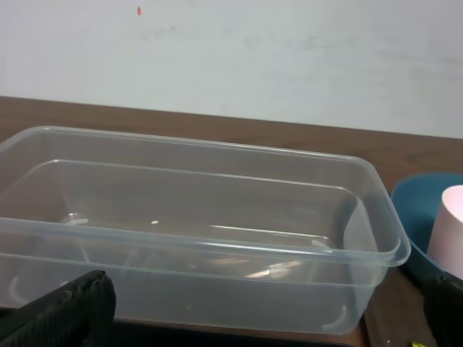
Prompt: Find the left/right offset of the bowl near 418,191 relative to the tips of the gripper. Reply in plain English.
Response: The arm's lateral step to align the jaws with the bowl near 418,191 is 0.178 metres right.

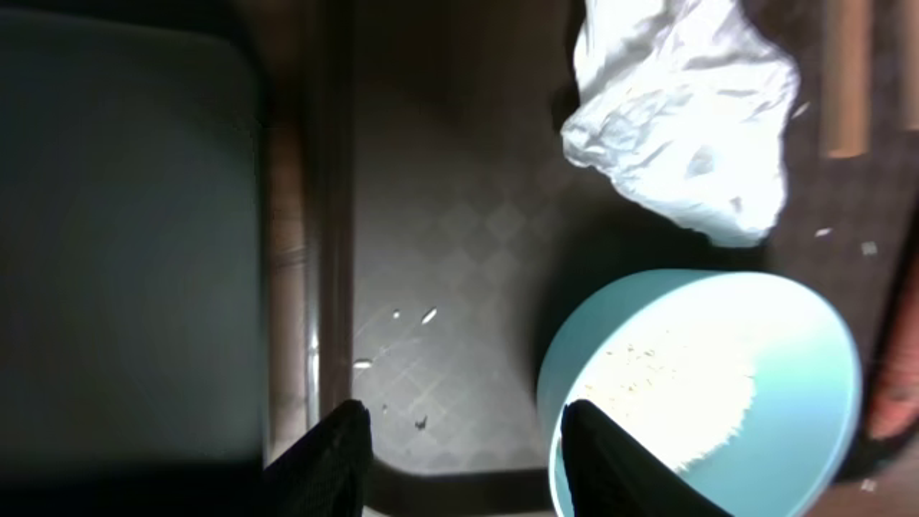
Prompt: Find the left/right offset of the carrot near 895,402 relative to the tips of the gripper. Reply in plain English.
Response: The arm's lateral step to align the jaws with the carrot near 895,402 is 0.209 metres right.

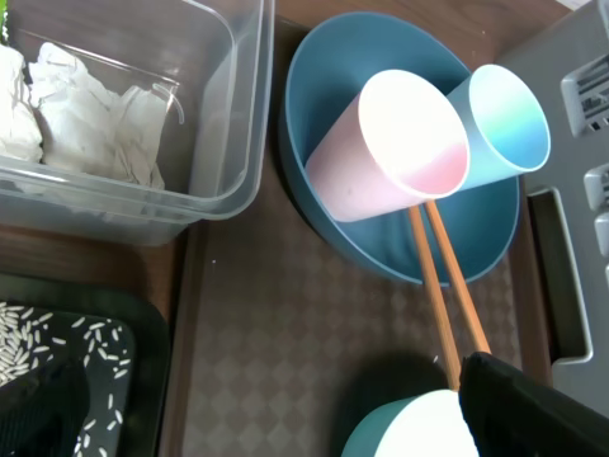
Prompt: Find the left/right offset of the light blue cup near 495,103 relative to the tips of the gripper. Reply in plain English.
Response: The arm's lateral step to align the jaws with the light blue cup near 495,103 is 0.160 metres right.

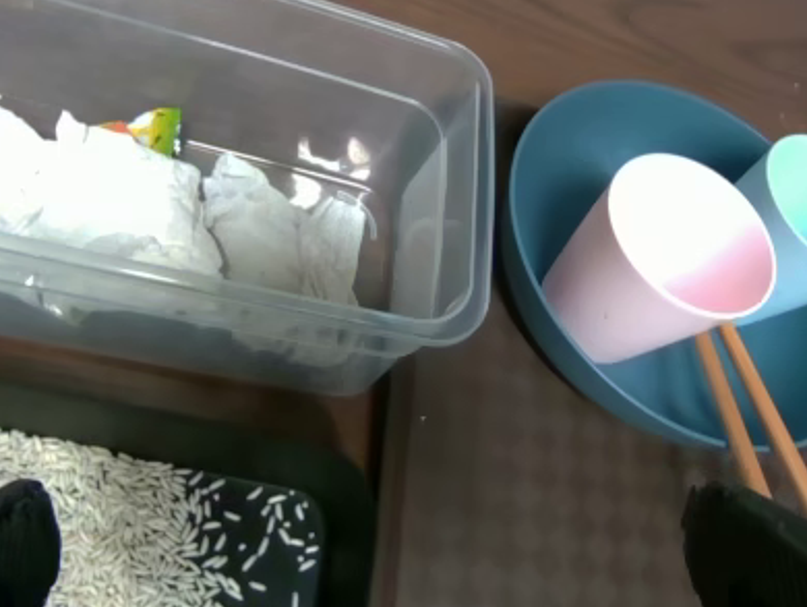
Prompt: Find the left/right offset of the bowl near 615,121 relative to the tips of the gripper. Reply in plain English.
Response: The arm's lateral step to align the jaws with the bowl near 615,121 is 0.138 metres right.

